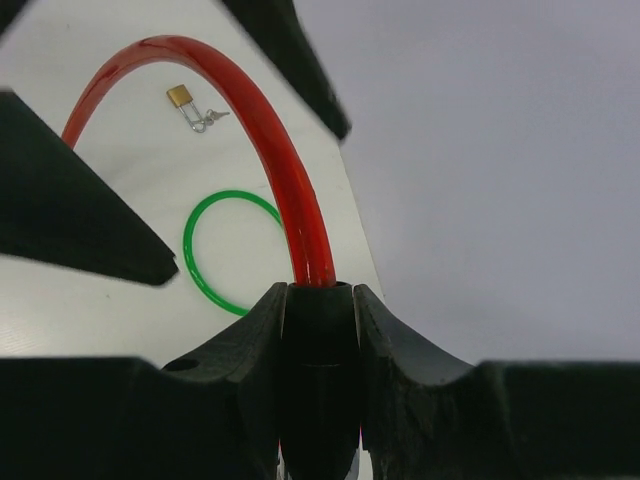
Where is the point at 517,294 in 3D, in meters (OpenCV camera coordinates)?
(0.282, 0.073, 0.566)

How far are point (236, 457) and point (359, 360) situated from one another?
0.168 feet

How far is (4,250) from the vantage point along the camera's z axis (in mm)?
87

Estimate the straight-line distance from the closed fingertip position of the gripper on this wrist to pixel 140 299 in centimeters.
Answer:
44.2

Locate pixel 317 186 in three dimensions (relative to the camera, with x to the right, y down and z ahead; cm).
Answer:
(-1.1, -10.7, 72.2)

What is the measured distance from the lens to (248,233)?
0.62 m

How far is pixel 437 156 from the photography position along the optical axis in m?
0.61

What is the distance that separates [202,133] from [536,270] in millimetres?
528

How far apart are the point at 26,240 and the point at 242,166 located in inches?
22.34

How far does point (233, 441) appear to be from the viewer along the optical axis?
62 millimetres

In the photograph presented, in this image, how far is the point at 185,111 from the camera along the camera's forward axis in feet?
1.95

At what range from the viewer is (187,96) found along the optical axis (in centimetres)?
58.6

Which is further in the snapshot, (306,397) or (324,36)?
(324,36)

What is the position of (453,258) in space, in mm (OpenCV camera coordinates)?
(210, 23, 633)

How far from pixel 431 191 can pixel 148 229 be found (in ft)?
1.86

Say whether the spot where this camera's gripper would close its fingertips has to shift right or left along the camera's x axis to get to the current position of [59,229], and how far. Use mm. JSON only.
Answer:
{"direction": "left", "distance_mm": 63}

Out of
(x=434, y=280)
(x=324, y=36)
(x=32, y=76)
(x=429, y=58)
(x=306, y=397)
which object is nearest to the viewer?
(x=306, y=397)

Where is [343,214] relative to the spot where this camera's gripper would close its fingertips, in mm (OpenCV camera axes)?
(39, -76, 599)

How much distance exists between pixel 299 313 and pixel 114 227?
5.7cm

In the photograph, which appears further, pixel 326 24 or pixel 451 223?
pixel 326 24

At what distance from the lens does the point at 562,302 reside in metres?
0.52

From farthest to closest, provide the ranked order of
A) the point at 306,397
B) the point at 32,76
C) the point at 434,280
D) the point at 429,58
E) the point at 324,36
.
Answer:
the point at 324,36 > the point at 434,280 > the point at 429,58 > the point at 32,76 > the point at 306,397

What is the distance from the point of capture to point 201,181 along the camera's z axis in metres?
0.59

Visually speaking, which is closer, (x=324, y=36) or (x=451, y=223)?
(x=451, y=223)

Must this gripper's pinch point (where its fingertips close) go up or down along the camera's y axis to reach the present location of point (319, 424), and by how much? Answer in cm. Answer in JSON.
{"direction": "down", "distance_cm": 3.1}

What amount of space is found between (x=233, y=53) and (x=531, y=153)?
0.49 meters

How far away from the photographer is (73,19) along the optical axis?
520 millimetres
